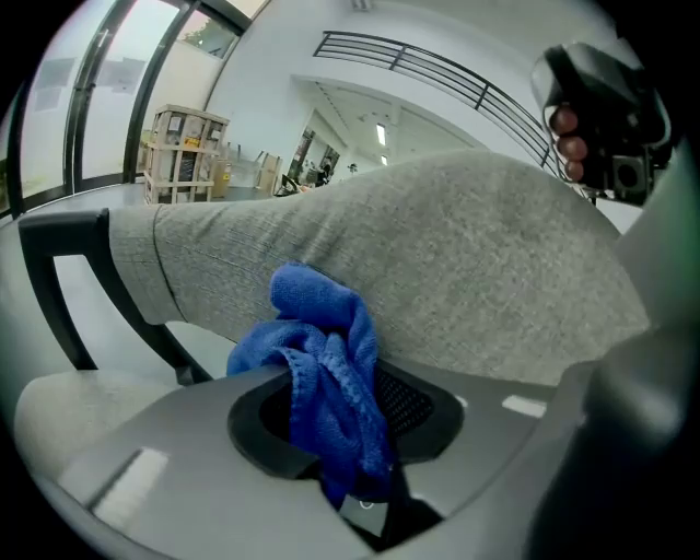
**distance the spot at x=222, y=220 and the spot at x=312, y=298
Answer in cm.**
Around 9.0 cm

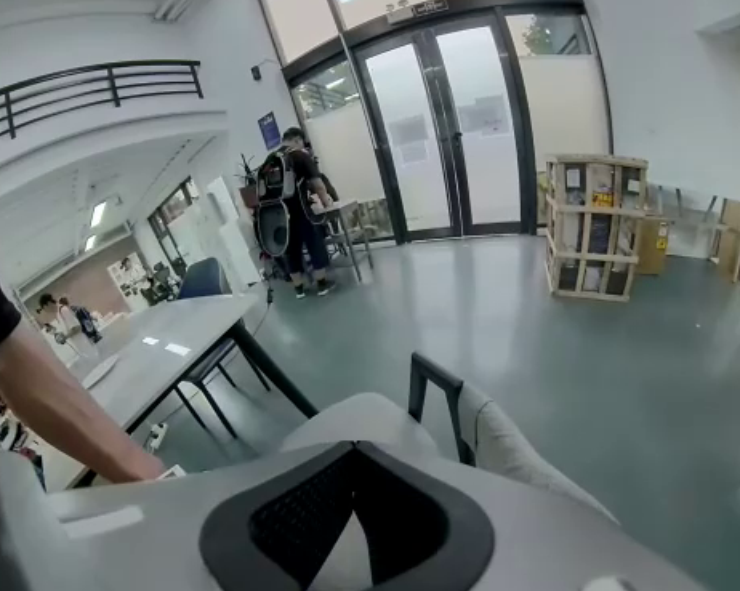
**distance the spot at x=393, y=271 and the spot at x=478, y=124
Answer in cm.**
Around 186.6 cm

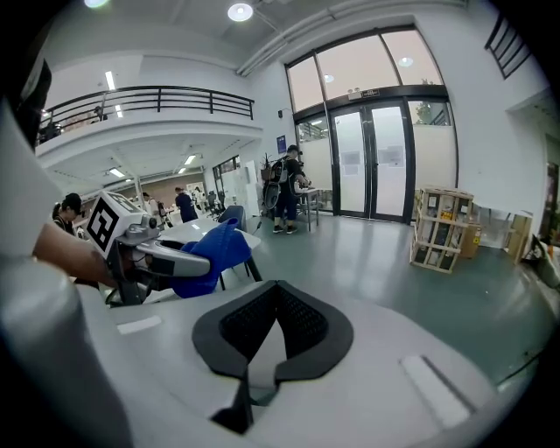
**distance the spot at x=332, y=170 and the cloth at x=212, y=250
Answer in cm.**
Around 319.1 cm

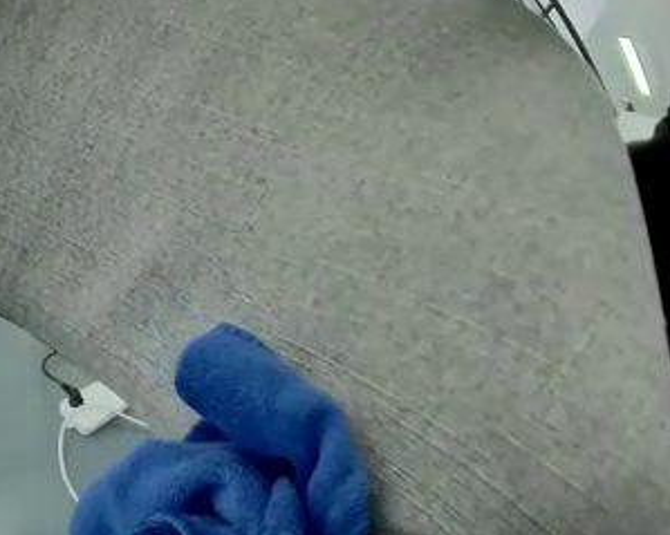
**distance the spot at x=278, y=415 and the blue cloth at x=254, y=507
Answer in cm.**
Around 2.7 cm

